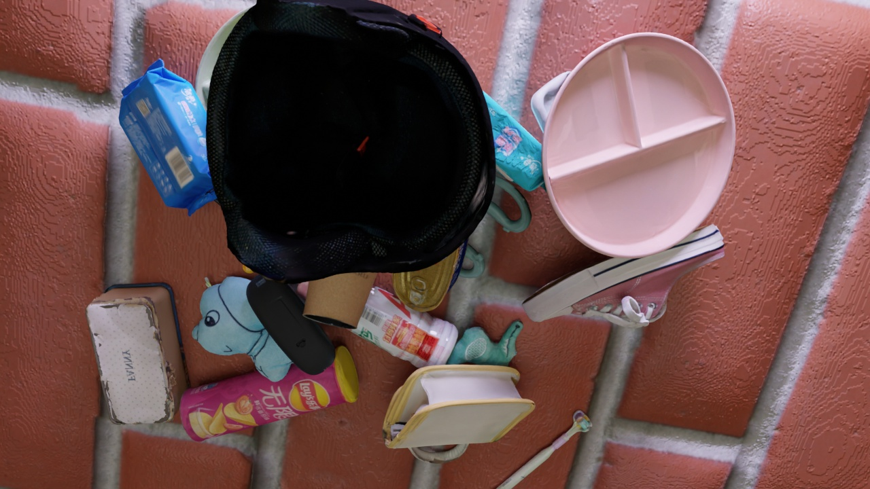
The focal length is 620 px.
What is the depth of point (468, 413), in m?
0.741
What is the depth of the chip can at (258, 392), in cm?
78.2
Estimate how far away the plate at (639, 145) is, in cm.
64.9
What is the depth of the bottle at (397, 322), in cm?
75.4
